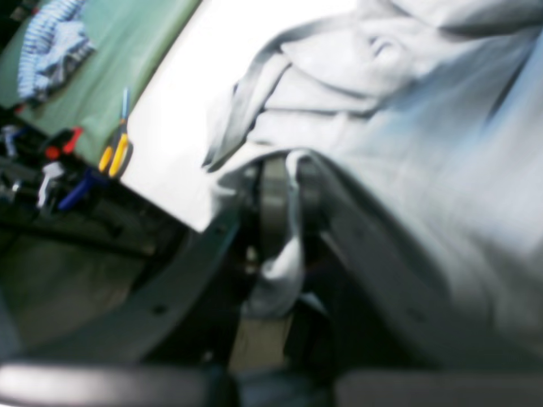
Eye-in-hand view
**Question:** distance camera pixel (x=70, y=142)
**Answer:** ~26.0 inches

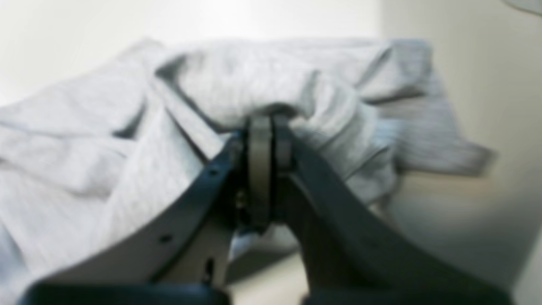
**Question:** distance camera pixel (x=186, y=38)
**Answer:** ~9.8 inches

